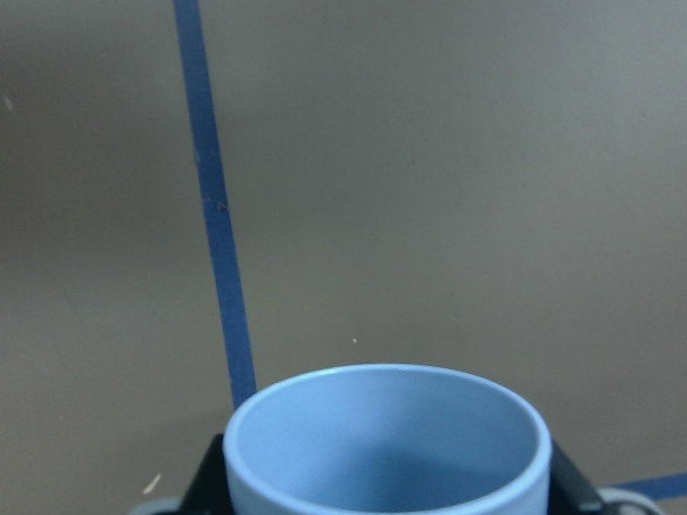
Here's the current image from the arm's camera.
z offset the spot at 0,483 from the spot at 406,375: 4.1 centimetres.
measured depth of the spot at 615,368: 22.7 centimetres.
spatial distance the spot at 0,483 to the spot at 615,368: 25.4 centimetres.
